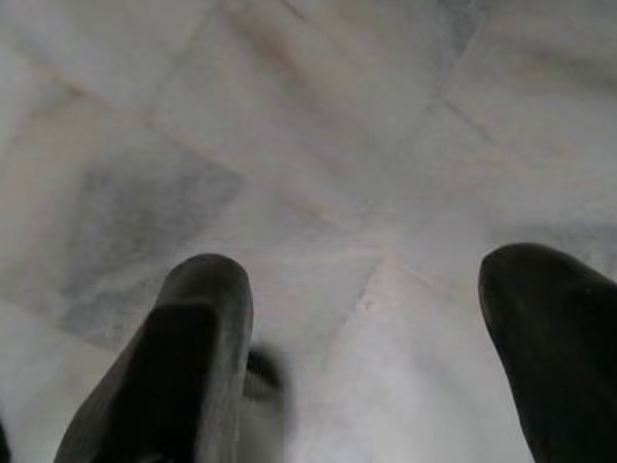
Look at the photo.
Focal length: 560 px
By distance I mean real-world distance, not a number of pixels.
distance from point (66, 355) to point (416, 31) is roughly 53.5 cm
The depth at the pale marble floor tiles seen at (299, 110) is 64.8 cm.
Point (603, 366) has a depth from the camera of 6.6 cm.
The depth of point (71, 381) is 58.7 cm.
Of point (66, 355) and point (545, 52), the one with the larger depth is point (545, 52).
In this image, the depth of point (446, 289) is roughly 66.0 cm.
